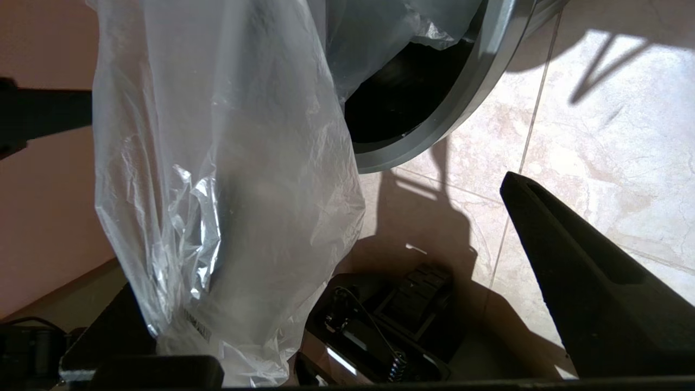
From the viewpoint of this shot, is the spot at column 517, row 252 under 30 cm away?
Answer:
No.
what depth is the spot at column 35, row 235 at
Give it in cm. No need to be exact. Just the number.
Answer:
60
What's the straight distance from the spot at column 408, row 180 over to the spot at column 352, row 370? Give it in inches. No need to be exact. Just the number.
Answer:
12
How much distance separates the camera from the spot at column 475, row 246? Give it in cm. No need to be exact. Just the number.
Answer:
56
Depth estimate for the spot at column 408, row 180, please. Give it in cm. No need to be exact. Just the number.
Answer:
59
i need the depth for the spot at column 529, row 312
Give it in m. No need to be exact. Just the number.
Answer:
0.55
